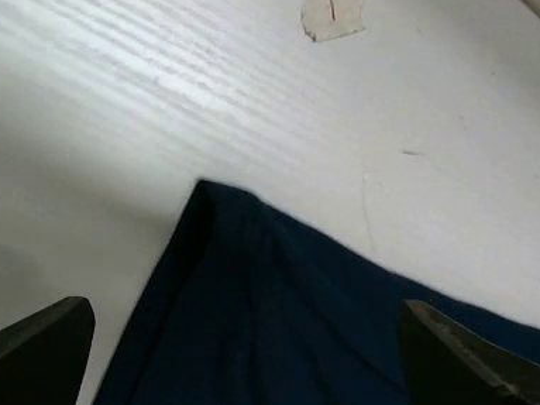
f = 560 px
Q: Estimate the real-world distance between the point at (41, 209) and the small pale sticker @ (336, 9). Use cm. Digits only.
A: 13.3
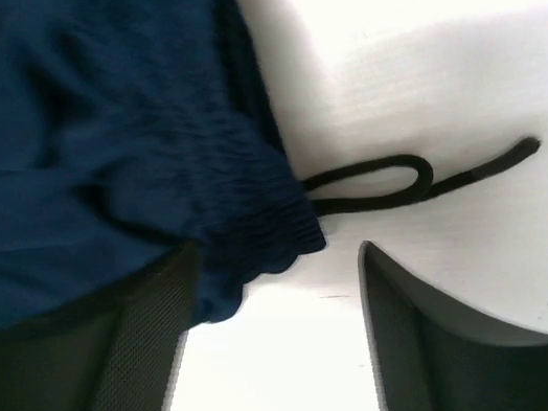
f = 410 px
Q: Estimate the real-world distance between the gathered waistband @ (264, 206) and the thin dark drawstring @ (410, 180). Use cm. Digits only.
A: 6.8
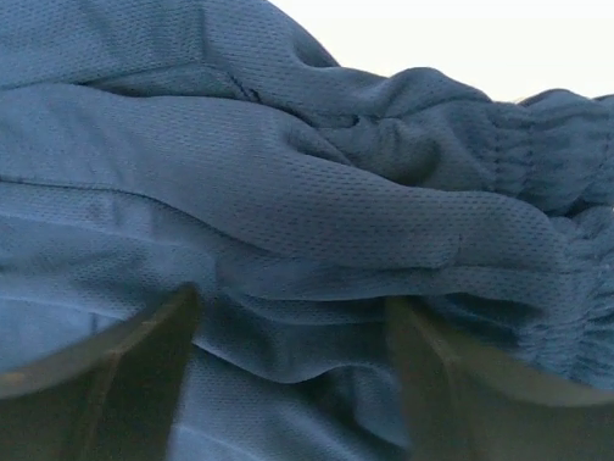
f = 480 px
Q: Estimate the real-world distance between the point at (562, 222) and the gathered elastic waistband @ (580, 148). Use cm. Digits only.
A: 1.8
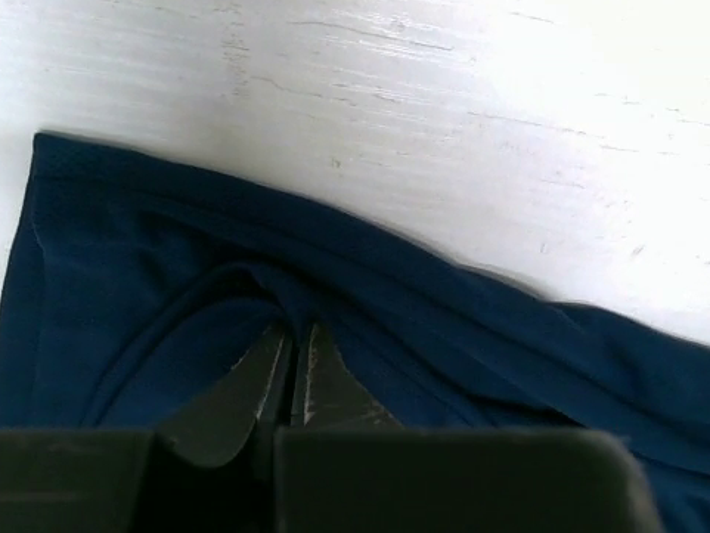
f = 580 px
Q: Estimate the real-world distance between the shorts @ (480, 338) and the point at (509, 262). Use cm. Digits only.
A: 2.4
